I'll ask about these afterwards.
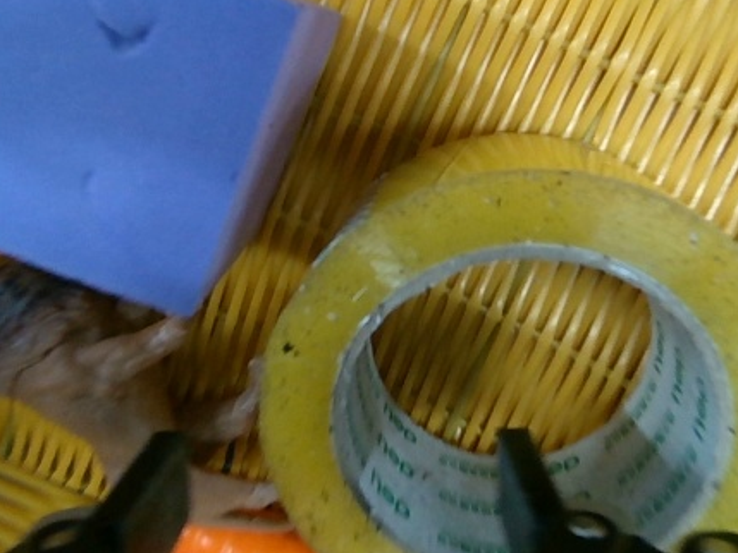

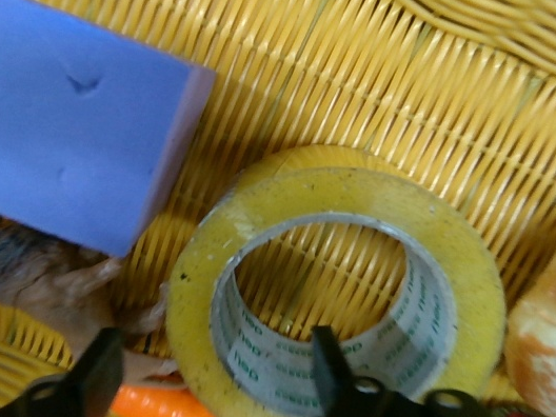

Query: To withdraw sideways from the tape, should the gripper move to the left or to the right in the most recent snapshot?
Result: left
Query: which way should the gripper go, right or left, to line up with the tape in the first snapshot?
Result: right
